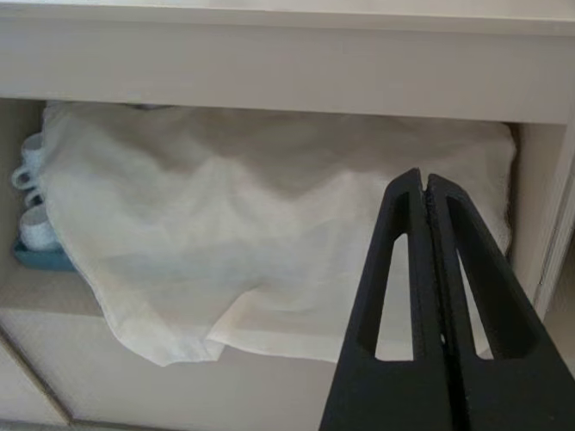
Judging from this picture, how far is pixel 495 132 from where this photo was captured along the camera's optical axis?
0.75 m

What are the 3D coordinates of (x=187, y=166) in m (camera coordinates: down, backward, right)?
(-0.072, -0.842, -0.139)

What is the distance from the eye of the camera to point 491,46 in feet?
1.51

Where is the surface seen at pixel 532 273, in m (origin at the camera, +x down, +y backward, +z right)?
(0.070, -0.649, 0.301)

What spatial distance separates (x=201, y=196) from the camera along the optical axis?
82.8 cm

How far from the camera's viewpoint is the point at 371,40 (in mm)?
485

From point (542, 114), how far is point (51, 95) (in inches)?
19.44

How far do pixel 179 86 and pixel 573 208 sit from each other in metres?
0.43

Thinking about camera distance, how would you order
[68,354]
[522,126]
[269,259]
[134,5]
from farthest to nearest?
[68,354] > [269,259] > [522,126] > [134,5]

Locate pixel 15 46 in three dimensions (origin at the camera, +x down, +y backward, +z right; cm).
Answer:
(-16.3, -58.4, -25.7)

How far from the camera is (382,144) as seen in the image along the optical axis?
2.573 feet

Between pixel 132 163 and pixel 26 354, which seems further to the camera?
pixel 26 354

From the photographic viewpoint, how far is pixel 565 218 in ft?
1.89

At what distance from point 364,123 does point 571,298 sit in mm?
419

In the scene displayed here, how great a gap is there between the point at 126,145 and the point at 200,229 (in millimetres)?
175

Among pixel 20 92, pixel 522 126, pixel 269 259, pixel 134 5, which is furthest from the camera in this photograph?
pixel 269 259

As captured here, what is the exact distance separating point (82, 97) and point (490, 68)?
0.41 meters

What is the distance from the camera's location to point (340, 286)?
2.617 feet

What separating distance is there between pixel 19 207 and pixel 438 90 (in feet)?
2.54

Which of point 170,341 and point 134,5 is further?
point 170,341

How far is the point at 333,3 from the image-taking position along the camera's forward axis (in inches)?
19.17

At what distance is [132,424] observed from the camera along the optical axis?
1.16 meters

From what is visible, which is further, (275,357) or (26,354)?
(26,354)
